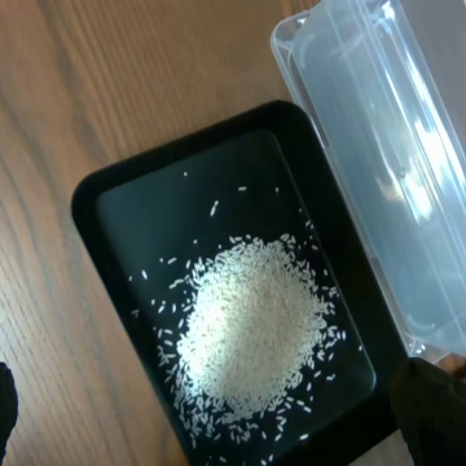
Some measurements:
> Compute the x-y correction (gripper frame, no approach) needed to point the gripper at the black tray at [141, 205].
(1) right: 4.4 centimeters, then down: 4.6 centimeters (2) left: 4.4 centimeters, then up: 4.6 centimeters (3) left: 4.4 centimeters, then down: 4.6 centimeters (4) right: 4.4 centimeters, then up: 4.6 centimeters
(3)
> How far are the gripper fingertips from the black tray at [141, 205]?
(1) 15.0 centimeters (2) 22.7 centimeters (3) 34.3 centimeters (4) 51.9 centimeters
(2)
